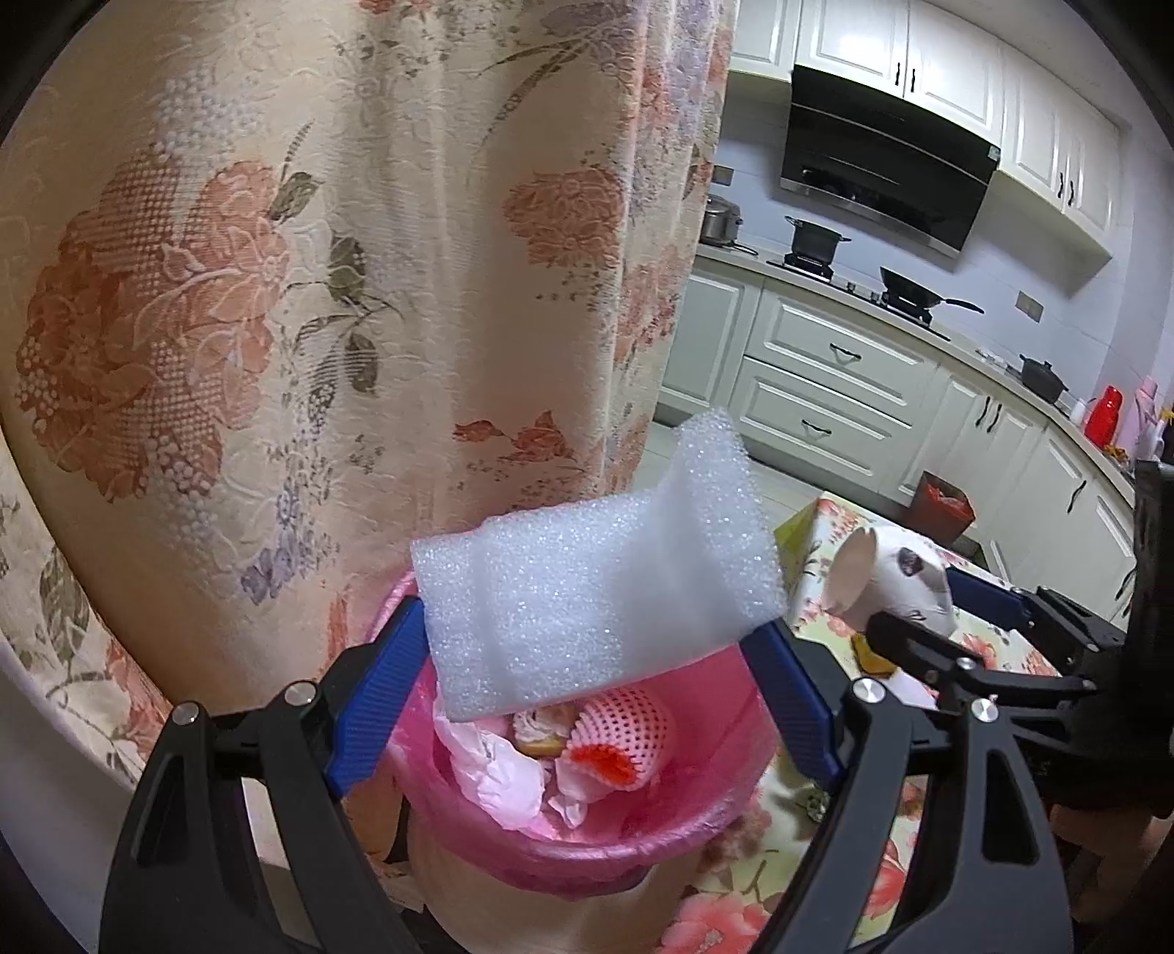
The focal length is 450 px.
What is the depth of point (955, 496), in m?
1.343
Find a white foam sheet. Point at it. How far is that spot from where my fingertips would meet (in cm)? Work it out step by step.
Where the fingertips would meet: pixel (583, 601), depth: about 13.1 cm
White foam sheet: pixel (552, 604), depth: about 11.4 cm
Ahead = object depth - fingertip depth = 11.4 - 13.1 = -1.7 cm
Right of the fingertips: about -0.8 cm
Down from the fingertips: about -0.4 cm
Total distance = sqrt(ahead^2 + right^2 + down^2) = sqrt((-1.7)^2 + (-0.8)^2 + (-0.4)^2) = 1.9 cm
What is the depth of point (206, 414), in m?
0.090
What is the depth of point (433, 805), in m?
0.152
